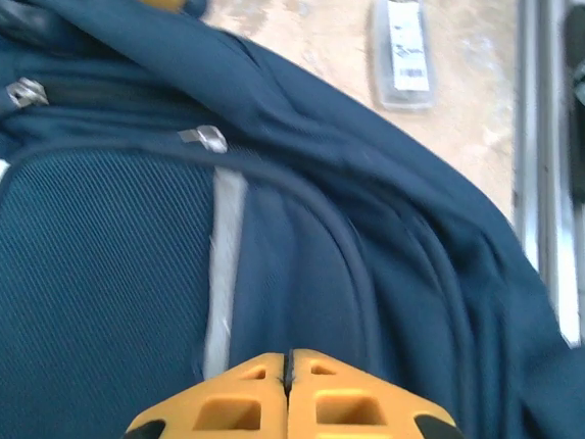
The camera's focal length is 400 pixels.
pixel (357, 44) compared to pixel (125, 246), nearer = pixel (125, 246)
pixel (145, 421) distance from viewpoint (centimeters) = 6
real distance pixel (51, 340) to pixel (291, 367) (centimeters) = 13
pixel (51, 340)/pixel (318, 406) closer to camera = pixel (318, 406)
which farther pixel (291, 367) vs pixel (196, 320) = pixel (196, 320)
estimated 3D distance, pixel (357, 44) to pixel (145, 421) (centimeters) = 37
